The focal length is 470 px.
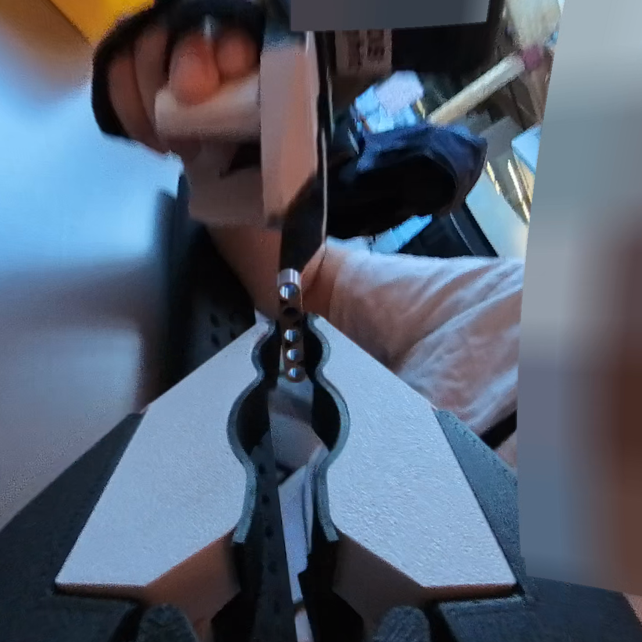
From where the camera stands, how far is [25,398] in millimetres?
211

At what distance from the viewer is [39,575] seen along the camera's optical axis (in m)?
0.060

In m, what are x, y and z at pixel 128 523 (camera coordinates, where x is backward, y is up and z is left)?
(-0.069, -0.032, 0.030)

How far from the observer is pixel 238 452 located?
3.30 inches

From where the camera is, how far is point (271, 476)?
0.310m

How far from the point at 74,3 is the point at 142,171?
174 millimetres

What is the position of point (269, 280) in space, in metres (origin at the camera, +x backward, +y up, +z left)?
(-0.422, 0.033, 0.046)

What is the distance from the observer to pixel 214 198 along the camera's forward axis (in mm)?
209

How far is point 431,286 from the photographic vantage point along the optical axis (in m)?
0.441

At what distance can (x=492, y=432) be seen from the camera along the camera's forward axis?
347mm

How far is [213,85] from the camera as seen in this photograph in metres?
0.180

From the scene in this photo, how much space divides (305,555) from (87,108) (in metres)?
0.417

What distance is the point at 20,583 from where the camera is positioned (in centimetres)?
5.9

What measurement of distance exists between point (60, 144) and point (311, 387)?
0.475 metres

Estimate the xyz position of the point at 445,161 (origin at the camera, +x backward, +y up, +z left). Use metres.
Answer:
(-1.107, 0.350, -0.277)
